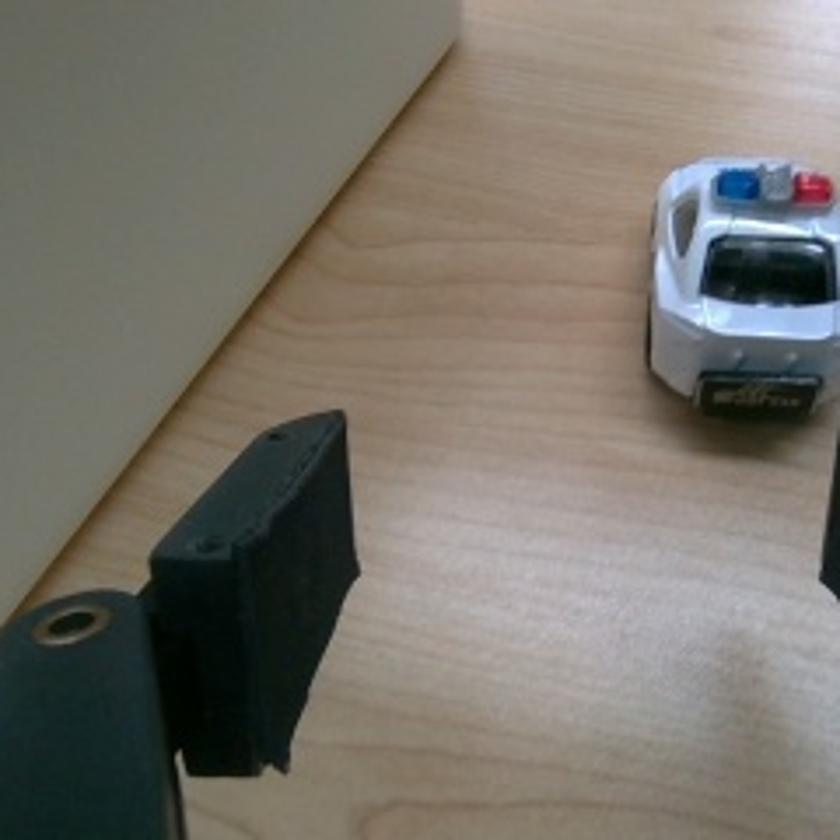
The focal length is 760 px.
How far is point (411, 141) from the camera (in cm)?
20.9
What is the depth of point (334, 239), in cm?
19.1
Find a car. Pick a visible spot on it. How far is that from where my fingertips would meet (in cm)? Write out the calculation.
Where the fingertips would meet: at (583, 463), depth: about 11.2 cm
Car: at (757, 288), depth: about 13.7 cm
Forward = object depth - fingertip depth = 13.7 - 11.2 = 2.5 cm
Right of the fingertips: about 3.3 cm
Down from the fingertips: about -3.0 cm
Distance = sqrt(forward^2 + right^2 + down^2) = sqrt(2.5^2 + 3.3^2 + (-3.0)^2) = 5.1 cm
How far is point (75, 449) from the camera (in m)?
0.137
